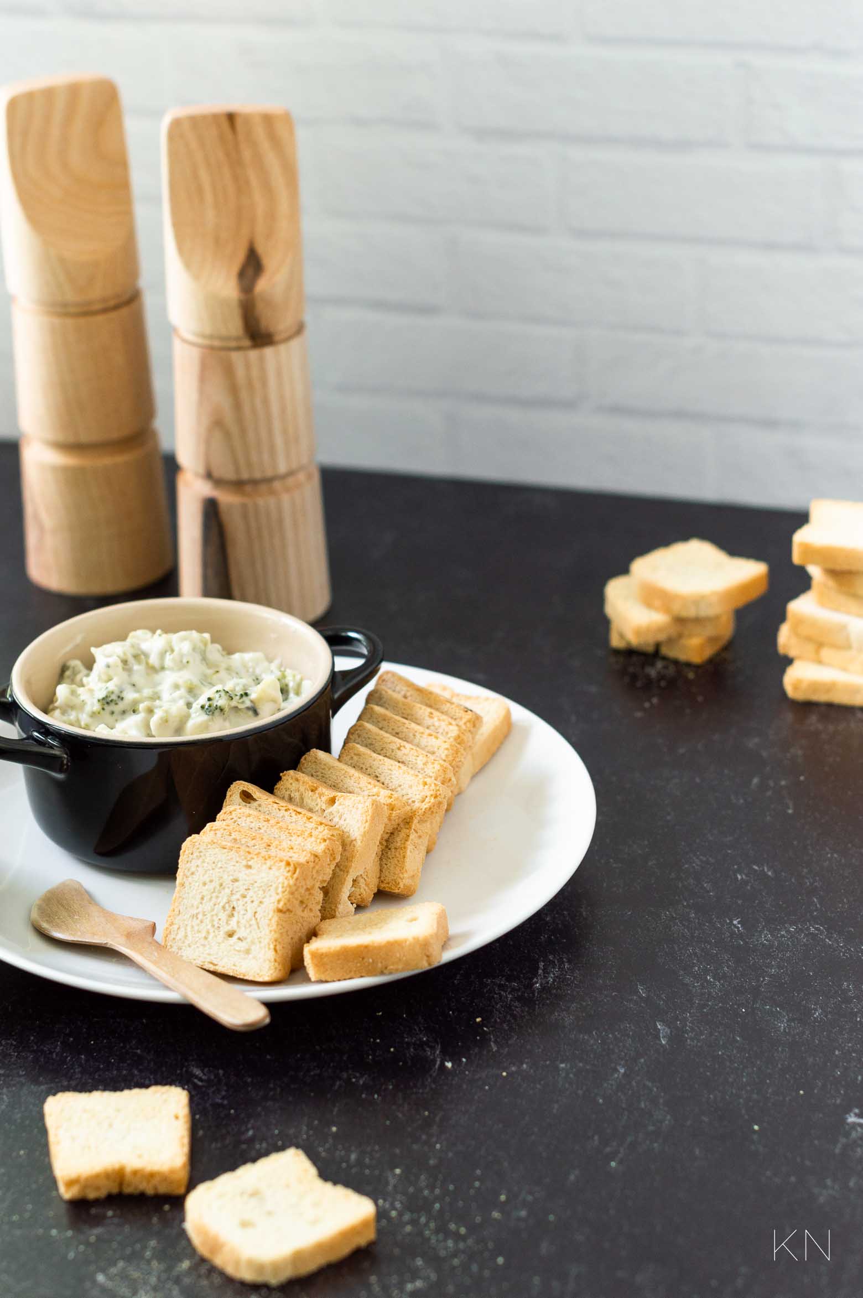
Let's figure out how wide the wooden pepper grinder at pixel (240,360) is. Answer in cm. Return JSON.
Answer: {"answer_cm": 5.2}
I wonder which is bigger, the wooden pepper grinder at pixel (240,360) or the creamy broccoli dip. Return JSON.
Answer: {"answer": "wooden pepper grinder"}
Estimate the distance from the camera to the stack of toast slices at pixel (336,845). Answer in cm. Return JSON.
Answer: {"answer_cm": 64.2}
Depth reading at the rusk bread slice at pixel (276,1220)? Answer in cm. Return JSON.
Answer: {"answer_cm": 56.9}
